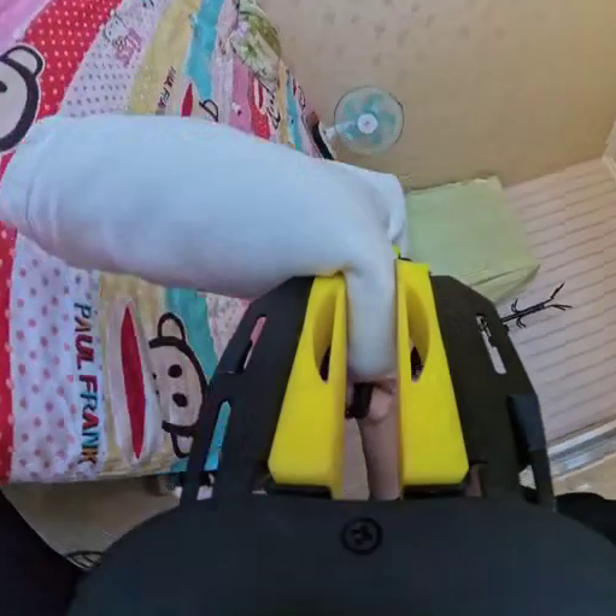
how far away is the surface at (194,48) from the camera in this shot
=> about 69.5 cm
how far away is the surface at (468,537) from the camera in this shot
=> about 4.6 cm
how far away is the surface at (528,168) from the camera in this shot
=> about 236.0 cm
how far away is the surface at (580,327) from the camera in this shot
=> about 222.9 cm
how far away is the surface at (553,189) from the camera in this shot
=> about 244.2 cm
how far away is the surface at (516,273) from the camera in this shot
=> about 216.7 cm
